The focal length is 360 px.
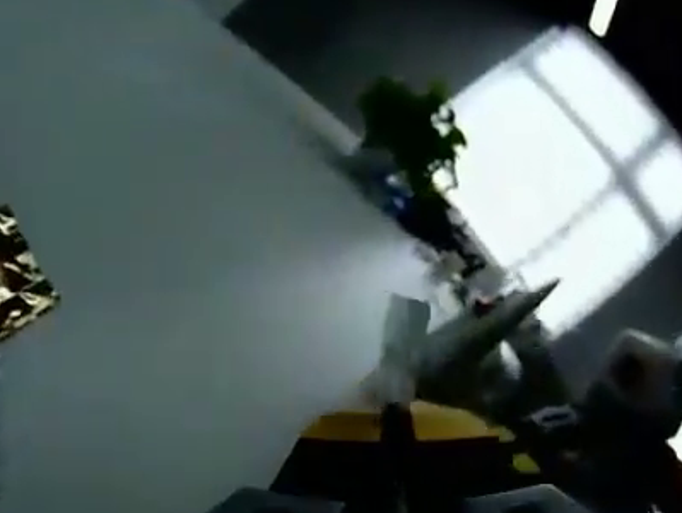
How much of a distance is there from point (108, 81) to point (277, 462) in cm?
35.1

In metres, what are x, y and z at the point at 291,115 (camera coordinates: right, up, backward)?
(-0.126, 0.337, -0.826)

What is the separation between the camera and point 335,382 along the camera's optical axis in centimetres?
28.0

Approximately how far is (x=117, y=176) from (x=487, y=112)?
7.885 feet

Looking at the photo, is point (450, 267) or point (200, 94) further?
point (450, 267)

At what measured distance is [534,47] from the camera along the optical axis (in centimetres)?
198.5

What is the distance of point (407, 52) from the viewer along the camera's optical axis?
228.5 cm

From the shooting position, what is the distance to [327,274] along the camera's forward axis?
0.411 meters

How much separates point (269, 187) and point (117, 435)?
357mm

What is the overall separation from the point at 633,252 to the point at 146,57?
2598 mm

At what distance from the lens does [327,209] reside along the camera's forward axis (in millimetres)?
582

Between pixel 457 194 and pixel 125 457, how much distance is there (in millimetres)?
2339

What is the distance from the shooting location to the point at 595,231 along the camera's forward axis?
1907mm

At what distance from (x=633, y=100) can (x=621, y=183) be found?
0.666 metres

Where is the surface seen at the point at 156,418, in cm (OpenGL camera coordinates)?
(-8.8, -7.4, -14.1)

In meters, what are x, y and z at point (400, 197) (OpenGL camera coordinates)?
(0.173, 0.171, -1.034)

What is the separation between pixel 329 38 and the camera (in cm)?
246.5

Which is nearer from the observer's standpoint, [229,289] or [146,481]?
[146,481]

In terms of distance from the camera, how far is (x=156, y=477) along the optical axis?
11.9 centimetres

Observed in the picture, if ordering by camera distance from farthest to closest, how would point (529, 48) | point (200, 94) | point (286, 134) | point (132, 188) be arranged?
1. point (529, 48)
2. point (286, 134)
3. point (200, 94)
4. point (132, 188)

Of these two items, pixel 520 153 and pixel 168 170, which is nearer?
pixel 168 170

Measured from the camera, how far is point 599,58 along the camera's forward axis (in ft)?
5.965

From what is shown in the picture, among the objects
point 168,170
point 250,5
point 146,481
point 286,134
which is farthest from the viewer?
point 250,5
